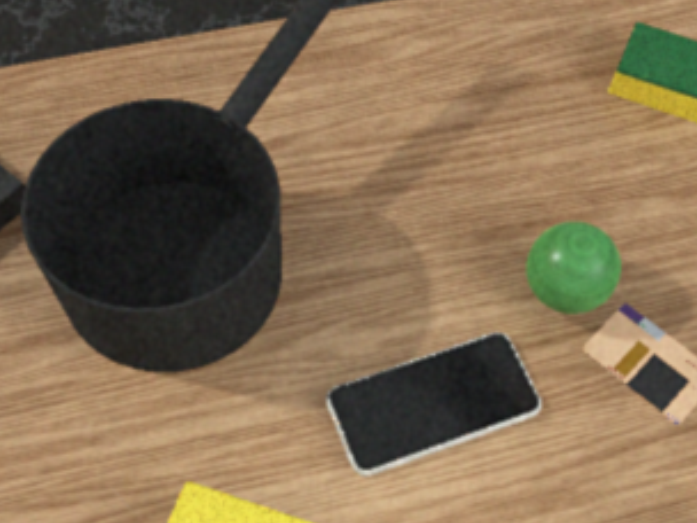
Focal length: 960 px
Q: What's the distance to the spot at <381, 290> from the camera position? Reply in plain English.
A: Roughly 716 mm.
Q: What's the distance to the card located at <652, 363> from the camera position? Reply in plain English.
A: Roughly 689 mm.
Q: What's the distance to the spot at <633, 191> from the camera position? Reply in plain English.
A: Roughly 769 mm.
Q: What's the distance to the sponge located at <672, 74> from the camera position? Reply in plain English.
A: Roughly 790 mm.
